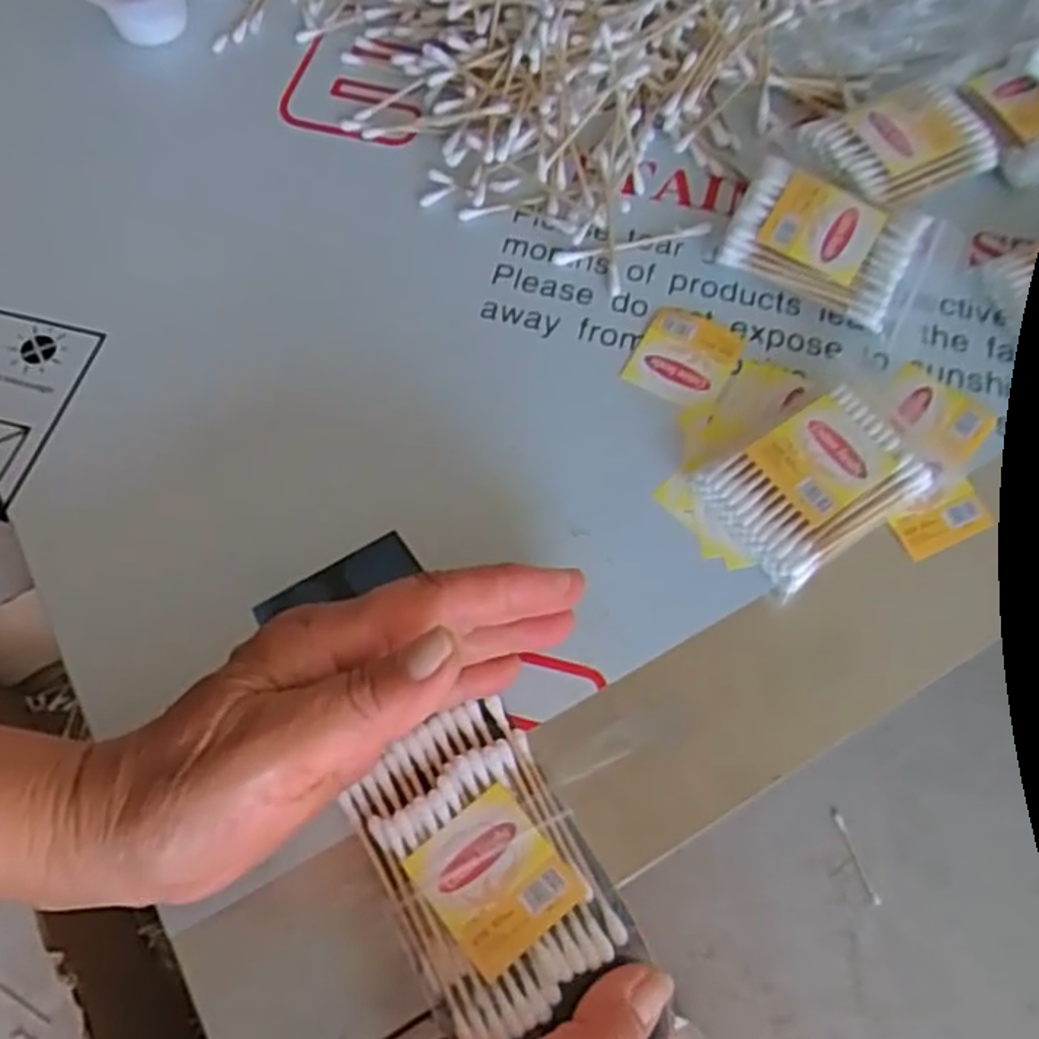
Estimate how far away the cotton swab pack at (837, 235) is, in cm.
38.1
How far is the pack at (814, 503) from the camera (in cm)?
33.5
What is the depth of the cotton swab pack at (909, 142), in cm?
40.7
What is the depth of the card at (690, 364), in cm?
36.8
